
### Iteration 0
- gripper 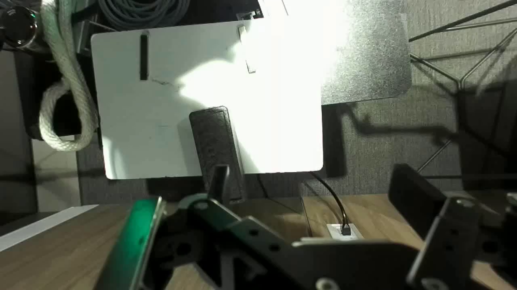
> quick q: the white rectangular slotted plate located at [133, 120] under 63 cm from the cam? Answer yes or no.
Yes
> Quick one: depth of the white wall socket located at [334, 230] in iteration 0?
87.5 cm

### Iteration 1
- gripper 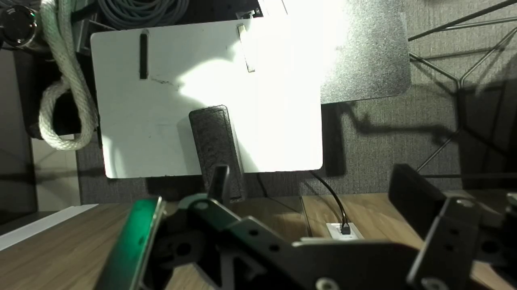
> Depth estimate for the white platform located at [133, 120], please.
40.0 cm
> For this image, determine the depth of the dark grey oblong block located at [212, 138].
36.5 cm

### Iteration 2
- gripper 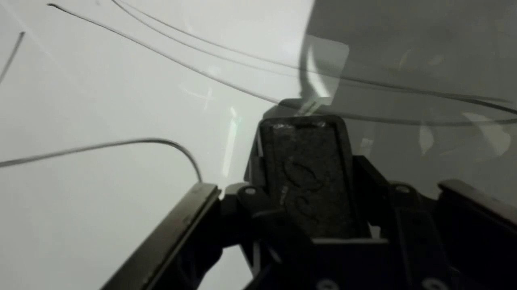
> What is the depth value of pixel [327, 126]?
15.9 cm

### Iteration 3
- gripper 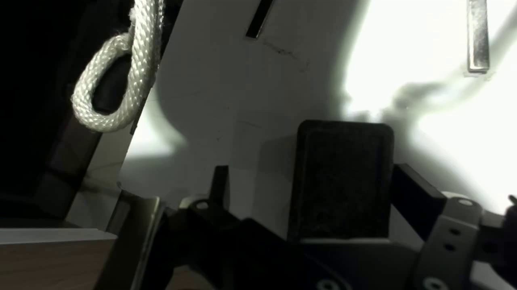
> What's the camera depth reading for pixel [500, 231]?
11.1 cm
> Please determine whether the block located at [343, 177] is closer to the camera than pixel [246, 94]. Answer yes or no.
Yes

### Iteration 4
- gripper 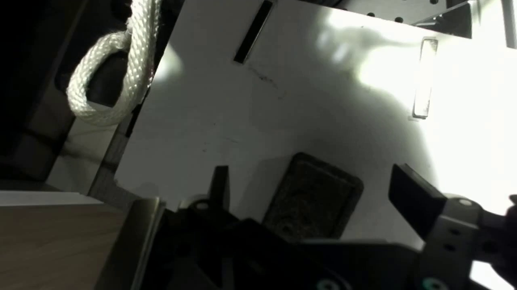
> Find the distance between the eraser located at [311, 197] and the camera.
19.5 cm
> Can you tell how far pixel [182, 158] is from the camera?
24.4 cm
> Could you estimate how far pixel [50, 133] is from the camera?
119.2 cm
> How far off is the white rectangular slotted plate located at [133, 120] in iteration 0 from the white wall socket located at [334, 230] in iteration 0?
68.2 cm

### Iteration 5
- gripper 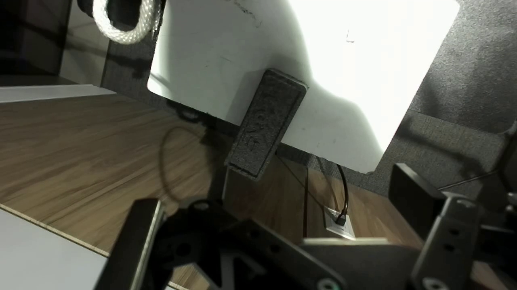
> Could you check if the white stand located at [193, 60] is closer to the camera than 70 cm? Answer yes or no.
Yes
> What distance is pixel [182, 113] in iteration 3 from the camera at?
22.0 cm
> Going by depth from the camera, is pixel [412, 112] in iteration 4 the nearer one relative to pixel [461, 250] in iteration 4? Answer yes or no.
No
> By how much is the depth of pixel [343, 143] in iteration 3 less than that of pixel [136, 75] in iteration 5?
108.7 cm
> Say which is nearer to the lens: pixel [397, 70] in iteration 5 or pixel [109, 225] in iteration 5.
Pixel [397, 70] in iteration 5
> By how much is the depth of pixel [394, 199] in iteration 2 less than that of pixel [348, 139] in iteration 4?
10.4 cm
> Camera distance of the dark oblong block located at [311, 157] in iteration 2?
14.9 cm
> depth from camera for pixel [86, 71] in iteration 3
30.5 cm
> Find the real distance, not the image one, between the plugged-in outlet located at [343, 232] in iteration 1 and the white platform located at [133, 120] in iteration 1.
66.2 cm
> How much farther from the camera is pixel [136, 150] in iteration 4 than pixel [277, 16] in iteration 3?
3.5 cm
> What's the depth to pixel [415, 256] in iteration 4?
8.3 cm
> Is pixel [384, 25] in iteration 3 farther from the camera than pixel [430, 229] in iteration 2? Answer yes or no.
Yes
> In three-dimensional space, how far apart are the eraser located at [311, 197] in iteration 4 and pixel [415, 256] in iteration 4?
11.2 cm
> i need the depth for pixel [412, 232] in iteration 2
9.2 cm
